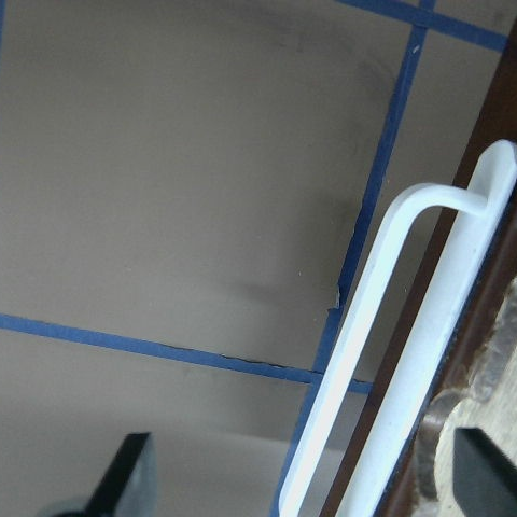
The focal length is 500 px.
the white bar handle separation from fingertips: 0.10 m
